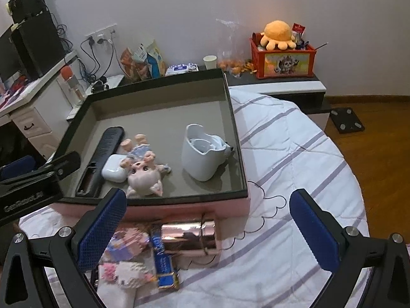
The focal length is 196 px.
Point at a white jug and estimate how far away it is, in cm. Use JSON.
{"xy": [202, 154], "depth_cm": 21.0}
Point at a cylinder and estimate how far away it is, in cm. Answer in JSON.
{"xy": [188, 238], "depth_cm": 16.0}
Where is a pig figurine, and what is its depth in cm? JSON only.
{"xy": [144, 172], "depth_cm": 22.2}
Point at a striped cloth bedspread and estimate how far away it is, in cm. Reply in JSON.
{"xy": [290, 139], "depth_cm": 26.6}
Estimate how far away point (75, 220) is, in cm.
21.9
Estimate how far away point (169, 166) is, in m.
0.265
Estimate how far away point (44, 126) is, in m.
0.800
